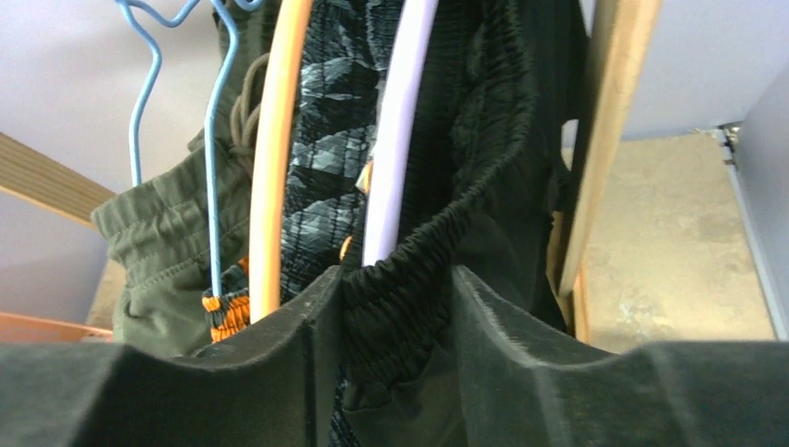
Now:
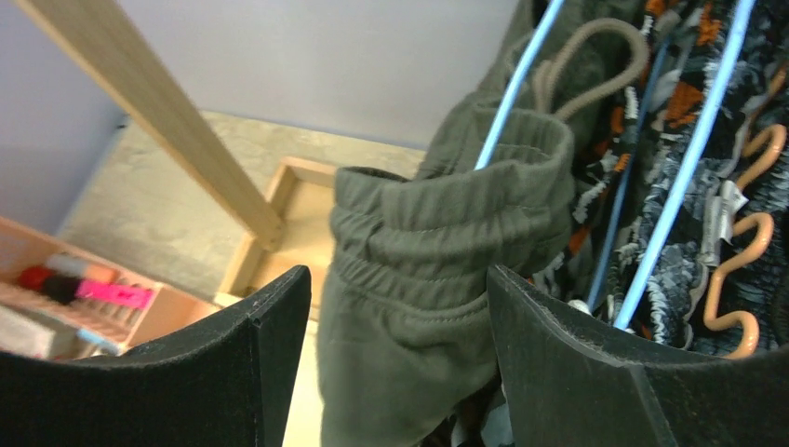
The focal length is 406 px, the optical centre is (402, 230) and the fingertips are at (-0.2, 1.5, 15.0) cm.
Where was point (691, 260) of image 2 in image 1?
[346, 208]
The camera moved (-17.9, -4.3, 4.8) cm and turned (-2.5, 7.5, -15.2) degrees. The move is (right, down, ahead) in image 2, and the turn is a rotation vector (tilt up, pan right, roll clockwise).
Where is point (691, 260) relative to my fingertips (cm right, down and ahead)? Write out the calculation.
In image 1: (346, 208)
Lens distortion: small
With the camera's turn undone = (346, 208) rotated by (2.5, -7.5, 15.2) degrees = (301, 168)
Shift in x = 301 - 691 = -390 px
Pixels from centre = 301 - 402 = -101 px
Depth = (focal length × move right - pixels from centre × move ahead) / shift = (406 × (-17.9) - (-101) × 4.8) / (-390) = (-7267.4 - (-484.8)) / (-390) = -6782.6 / (-390) = 17.4 cm
Right of the camera ≈ 12.6 cm
Down from the camera ≈ 1.3 cm
Offset = (right, down, depth) - fingertips = (12.6, 1.3, 17.4) - (-0.2, 1.5, 15.0) = (12.8, -0.2, 2.4) cm
Between the fingers? no
